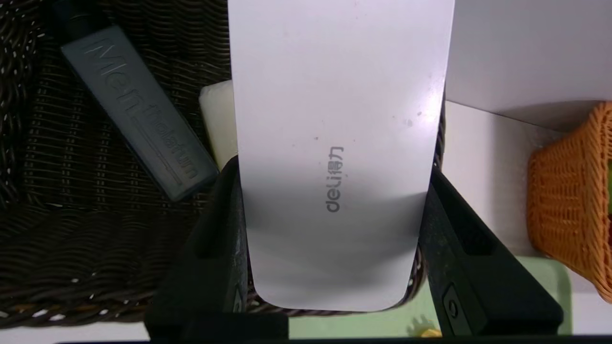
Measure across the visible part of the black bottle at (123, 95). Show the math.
Physical size ≈ 3.2 cm
Edge pixels: (104, 109), (152, 75)
Apparent size = sqrt((152 - 104)^2 + (109 - 75)^2) = 59 px
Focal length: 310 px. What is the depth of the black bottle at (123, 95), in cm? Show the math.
Depth = focal length * physical size / apparent size = 310 * 3.2 / 59 = 16.8 cm
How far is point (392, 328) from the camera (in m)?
0.295
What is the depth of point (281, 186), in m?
0.096
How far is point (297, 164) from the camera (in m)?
0.093
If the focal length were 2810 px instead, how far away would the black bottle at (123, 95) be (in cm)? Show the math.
Depth = focal length * physical size / apparent size = 2810 * 3.2 / 59 = 152.4 cm
